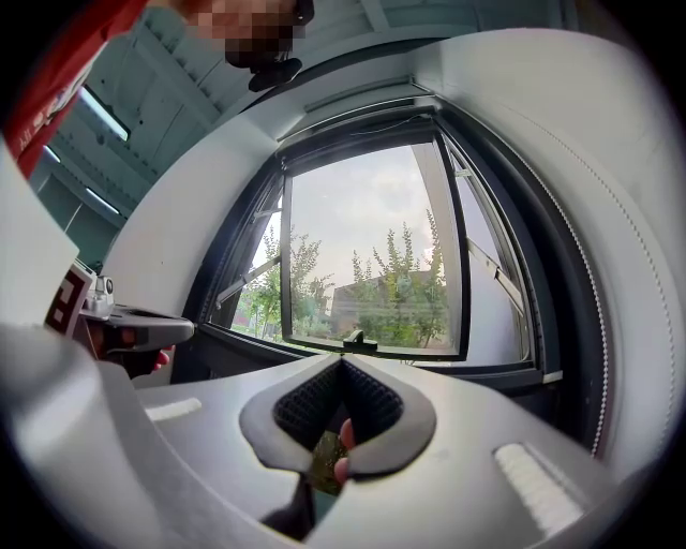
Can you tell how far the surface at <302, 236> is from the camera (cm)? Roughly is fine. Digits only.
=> 67
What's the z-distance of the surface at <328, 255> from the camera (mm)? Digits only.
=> 621
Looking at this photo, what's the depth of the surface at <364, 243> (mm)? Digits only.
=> 568
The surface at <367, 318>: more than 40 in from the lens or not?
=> Nope
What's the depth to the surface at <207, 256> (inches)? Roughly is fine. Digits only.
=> 16
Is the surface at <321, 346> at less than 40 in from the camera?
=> Yep
